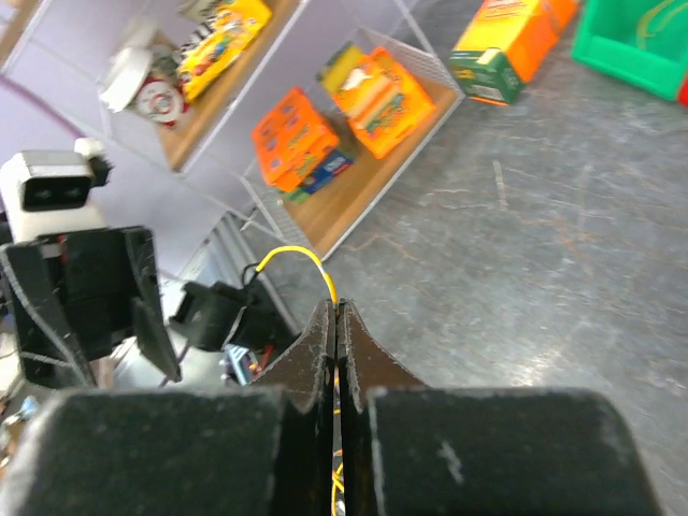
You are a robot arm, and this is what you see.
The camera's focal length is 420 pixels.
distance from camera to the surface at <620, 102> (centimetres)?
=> 42cm
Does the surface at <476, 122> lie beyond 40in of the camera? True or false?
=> false
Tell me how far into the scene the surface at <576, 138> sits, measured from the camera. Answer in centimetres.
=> 44cm
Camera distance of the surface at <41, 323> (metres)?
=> 0.27m
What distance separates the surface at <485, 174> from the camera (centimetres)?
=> 50cm
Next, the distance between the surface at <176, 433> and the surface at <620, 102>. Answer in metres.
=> 0.52m
